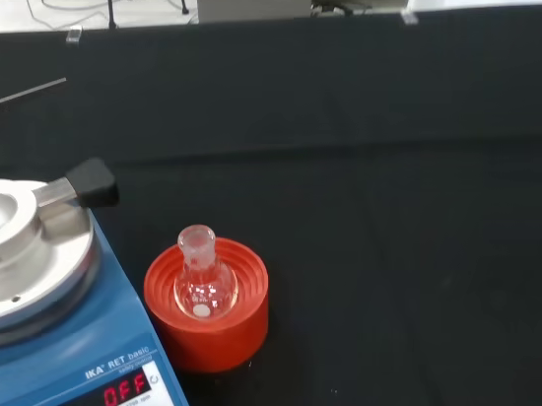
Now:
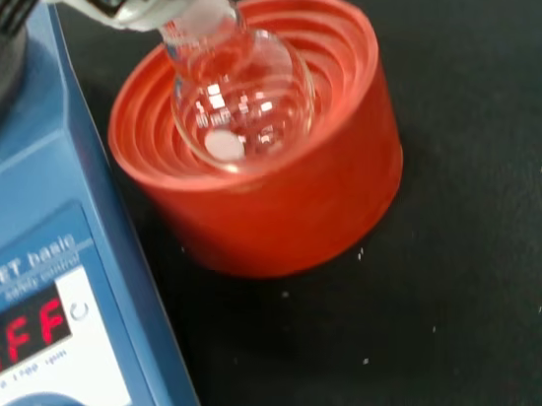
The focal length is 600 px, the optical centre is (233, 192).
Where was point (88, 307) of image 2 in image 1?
[157, 378]
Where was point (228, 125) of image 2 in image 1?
[205, 302]
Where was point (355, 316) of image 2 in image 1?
[248, 391]
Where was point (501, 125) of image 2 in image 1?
[308, 311]
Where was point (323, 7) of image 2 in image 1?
[243, 251]
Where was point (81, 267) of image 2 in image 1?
[153, 361]
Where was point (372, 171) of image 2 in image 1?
[260, 328]
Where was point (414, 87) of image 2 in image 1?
[273, 285]
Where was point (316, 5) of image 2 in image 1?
[240, 249]
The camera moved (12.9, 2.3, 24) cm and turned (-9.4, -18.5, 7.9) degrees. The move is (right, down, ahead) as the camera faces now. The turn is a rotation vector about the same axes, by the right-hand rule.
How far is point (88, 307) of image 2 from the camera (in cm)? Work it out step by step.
Same point in image 1: (157, 378)
Lens distortion: small
Without the rotation = (157, 378) rotated by (9.4, 18.5, -7.9) degrees = (371, 271)
Shift in x = 371 - 88 = 283 px
Pixels from centre = 371 - 233 = 138 px
Depth = (focal length · move right - pixels from centre · move ahead) / shift = (600 · 12.9 - 138 · 24) / 283 = (7740 - 3312) / 283 = 4428 / 283 = 15.6 cm
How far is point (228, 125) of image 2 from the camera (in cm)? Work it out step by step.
Same point in image 1: (205, 302)
Lens distortion: small
Without the rotation = (205, 302) rotated by (9.4, 18.5, -7.9) degrees = (411, 193)
Shift in x = 411 - 228 = 183 px
Pixels from centre = 411 - 233 = 178 px
Depth = (focal length · move right - pixels from centre · move ahead) / shift = (600 · 12.9 - 178 · 24) / 183 = (7740 - 4272) / 183 = 3468 / 183 = 19.0 cm
